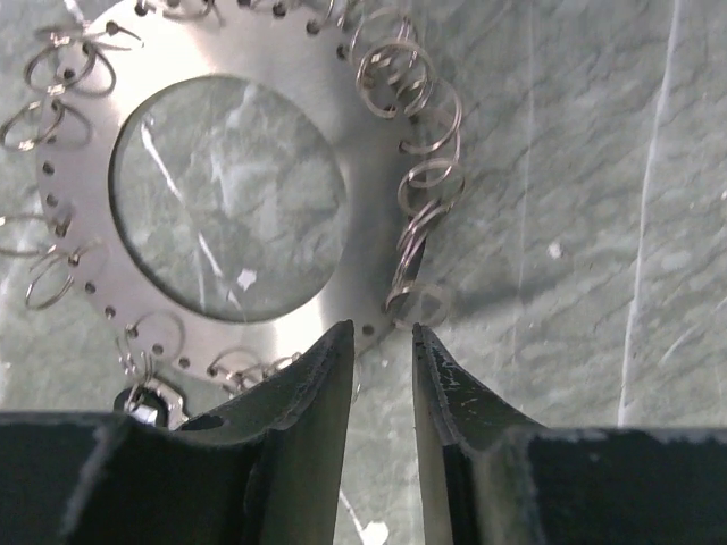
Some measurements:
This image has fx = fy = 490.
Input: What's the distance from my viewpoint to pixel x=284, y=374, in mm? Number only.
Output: 103
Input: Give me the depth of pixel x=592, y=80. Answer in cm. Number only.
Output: 14.6
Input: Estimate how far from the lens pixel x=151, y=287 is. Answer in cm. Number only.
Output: 19.0
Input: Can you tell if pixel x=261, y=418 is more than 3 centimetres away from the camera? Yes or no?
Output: Yes.
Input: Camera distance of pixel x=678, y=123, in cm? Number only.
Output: 14.6
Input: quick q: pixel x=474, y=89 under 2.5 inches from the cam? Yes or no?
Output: No.
